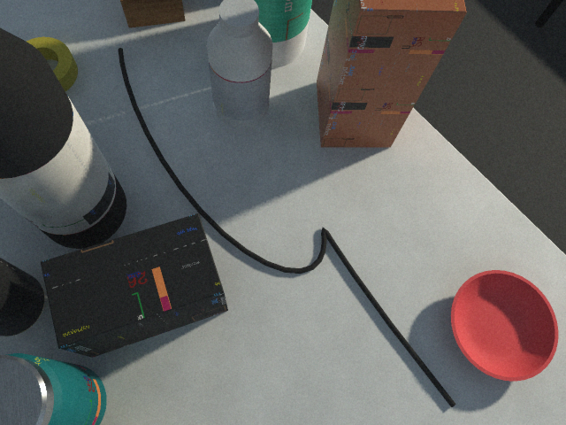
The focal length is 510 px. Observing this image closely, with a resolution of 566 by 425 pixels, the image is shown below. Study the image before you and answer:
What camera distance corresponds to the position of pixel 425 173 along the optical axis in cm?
48.9

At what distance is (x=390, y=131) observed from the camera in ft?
1.528

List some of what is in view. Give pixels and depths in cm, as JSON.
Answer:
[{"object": "bowl", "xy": [504, 325], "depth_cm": 43.9}, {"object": "box", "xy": [133, 288], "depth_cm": 35.4}, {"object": "bottle", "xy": [240, 65], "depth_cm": 40.5}]

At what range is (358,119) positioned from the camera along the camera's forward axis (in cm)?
44.4

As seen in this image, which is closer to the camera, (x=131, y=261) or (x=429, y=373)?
(x=131, y=261)

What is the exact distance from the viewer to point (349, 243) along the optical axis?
460 mm

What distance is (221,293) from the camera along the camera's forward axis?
358 millimetres

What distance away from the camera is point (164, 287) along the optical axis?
355mm

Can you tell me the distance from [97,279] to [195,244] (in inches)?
2.81

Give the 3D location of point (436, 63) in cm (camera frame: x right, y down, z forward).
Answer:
(11.2, -10.9, 37.2)

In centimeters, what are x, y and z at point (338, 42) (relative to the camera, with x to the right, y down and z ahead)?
(4.3, -13.2, 39.3)

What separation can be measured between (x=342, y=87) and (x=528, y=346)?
26.9cm

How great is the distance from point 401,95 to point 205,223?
0.201 metres

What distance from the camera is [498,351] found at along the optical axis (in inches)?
16.97

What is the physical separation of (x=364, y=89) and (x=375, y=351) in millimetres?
216

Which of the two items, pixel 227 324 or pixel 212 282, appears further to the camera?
pixel 227 324

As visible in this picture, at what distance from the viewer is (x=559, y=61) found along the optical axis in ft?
5.298
